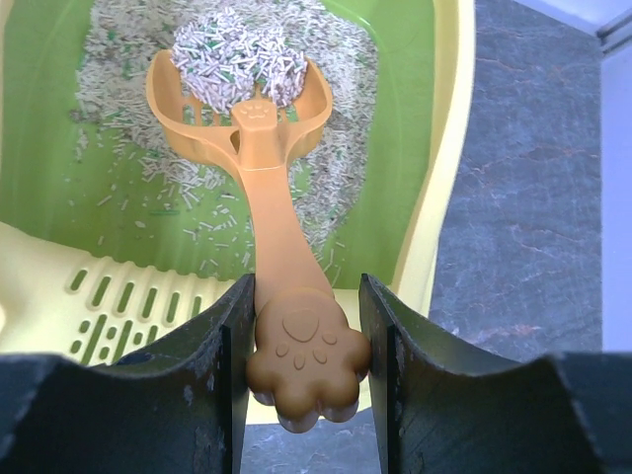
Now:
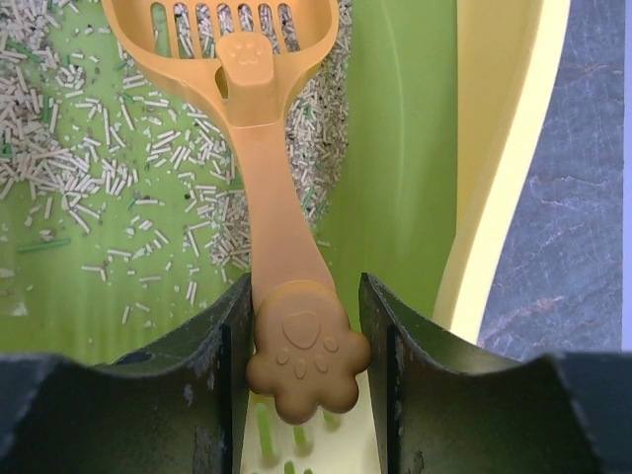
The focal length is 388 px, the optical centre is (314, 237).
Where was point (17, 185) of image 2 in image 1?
[157, 175]
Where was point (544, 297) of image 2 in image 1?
[522, 324]
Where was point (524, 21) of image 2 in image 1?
[447, 100]
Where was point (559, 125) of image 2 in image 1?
[539, 190]
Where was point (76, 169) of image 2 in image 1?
[191, 171]
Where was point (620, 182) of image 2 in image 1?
[599, 242]
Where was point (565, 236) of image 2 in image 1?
[543, 277]
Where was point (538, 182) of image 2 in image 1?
[519, 230]
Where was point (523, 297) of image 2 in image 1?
[503, 320]
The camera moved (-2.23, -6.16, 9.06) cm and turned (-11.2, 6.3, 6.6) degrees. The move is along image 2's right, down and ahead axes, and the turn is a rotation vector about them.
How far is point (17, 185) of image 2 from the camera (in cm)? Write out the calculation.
Match in image 1: (157, 175)
Lens distortion: small
Corrected for the turn = (157, 175) rotated by (11.2, -6.3, -6.6) degrees = (84, 111)
Shift in y = 111 - 185 = -74 px
Pixels from centre = 111 - 237 = -126 px
Depth = (focal length * move down - pixels from centre * move ahead) / shift = (388 * (-6.16) - (-126) * 9.06) / (-74) = (-2390.08 - (-1141.56)) / (-74) = -1248.52 / (-74) = 16.9 cm
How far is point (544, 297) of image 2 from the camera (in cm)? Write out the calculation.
Match in image 1: (522, 324)
Lens distortion: small
Corrected for the turn = (522, 324) rotated by (11.2, -6.3, -6.6) degrees = (471, 224)
Shift in x = 471 - 544 = -73 px
Pixels from centre = 471 - 314 = 157 px
Depth = (focal length * move right - pixels from centre * move ahead) / shift = (388 * (-2.23) - 157 * 9.06) / (-73) = (-865.24 - 1422.42) / (-73) = -2287.66 / (-73) = 31.3 cm
